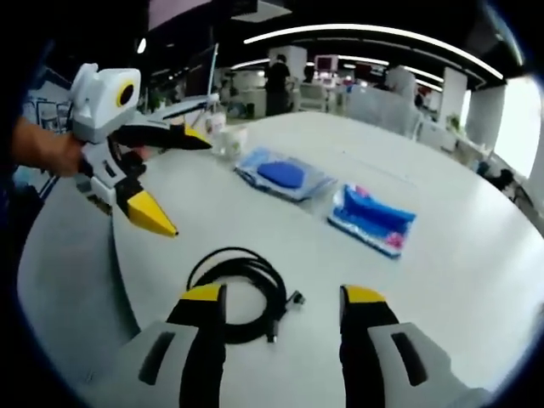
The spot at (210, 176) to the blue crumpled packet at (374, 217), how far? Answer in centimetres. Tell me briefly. Estimated: 34.6cm.
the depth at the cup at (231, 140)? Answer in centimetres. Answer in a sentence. That's 40.5cm.
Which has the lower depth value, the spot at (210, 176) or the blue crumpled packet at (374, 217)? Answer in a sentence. The blue crumpled packet at (374, 217) is closer to the camera.
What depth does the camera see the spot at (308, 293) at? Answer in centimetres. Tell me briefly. Estimated at 18.4cm.
